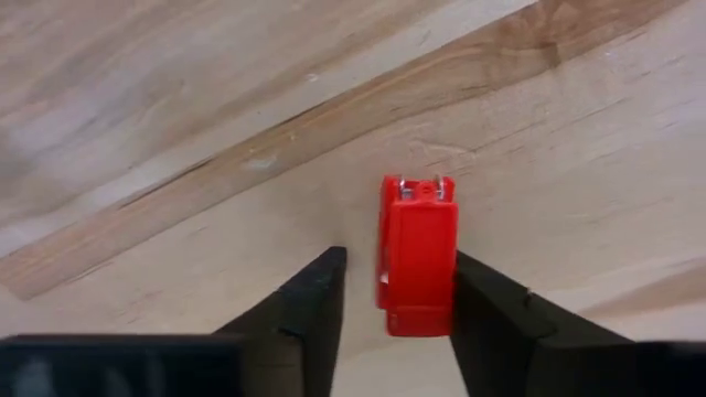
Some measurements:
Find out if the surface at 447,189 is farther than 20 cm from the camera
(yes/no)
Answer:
no
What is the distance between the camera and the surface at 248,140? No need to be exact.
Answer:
Depth: 9 cm.
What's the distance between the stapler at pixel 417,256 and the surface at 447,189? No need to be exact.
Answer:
About 2 cm apart.
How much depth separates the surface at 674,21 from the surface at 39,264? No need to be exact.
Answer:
Estimated 2 cm.
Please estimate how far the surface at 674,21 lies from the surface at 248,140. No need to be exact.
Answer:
approx 10 cm
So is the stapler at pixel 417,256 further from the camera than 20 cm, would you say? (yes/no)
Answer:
no
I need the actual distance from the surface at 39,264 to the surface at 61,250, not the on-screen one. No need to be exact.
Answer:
Best guess: 1 cm.
